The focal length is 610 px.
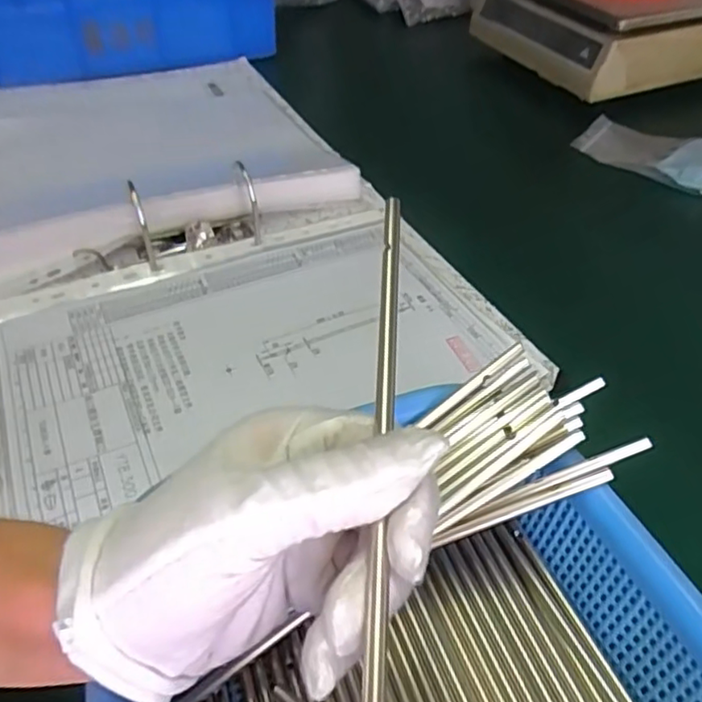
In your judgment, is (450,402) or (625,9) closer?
(450,402)

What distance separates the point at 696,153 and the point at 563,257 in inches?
6.72

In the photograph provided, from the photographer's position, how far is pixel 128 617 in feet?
0.555

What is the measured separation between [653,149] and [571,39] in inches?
6.49

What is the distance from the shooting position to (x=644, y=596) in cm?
25.5

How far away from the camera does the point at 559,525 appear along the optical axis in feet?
0.963

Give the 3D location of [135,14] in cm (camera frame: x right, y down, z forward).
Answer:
(-22.9, -35.9, 64.7)

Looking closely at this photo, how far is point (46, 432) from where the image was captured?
0.365 m

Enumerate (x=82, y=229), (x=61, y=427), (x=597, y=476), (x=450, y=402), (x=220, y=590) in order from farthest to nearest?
1. (x=82, y=229)
2. (x=61, y=427)
3. (x=450, y=402)
4. (x=597, y=476)
5. (x=220, y=590)

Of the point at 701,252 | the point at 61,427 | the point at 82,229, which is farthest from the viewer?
the point at 701,252

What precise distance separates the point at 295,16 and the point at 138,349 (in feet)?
2.384

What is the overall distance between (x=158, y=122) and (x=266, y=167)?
0.164 meters

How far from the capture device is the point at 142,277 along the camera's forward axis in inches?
18.03

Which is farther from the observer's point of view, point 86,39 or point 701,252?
point 86,39

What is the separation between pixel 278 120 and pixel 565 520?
0.493 meters

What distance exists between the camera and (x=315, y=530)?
0.554 feet

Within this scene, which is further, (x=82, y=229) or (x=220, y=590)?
(x=82, y=229)

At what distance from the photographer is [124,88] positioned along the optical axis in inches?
26.31

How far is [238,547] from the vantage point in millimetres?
165

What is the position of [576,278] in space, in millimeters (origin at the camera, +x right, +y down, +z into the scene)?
(252, -80, 663)

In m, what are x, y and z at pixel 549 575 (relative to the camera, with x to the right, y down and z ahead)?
(0.098, 0.110, 0.305)

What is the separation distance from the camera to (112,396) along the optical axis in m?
0.387

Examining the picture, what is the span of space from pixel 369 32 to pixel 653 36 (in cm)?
47.1
